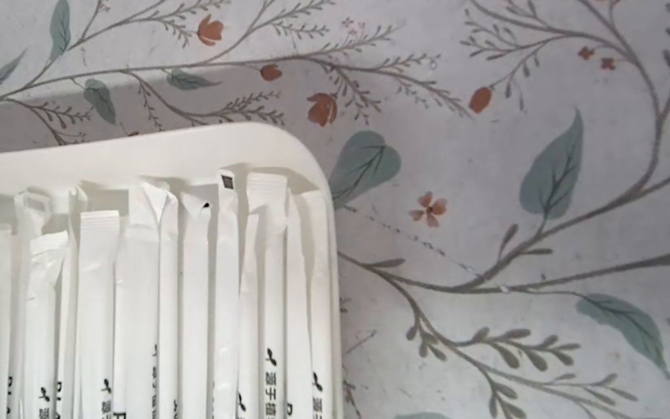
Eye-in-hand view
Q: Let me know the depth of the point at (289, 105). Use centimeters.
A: About 20.4 centimeters.
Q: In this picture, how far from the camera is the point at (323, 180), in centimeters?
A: About 18.7 centimeters.
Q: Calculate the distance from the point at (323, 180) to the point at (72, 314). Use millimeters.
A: About 111 millimeters.
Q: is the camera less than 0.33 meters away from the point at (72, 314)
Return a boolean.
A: True
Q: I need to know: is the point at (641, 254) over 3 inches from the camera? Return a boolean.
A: True
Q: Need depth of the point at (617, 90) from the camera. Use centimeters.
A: About 18.8 centimeters.
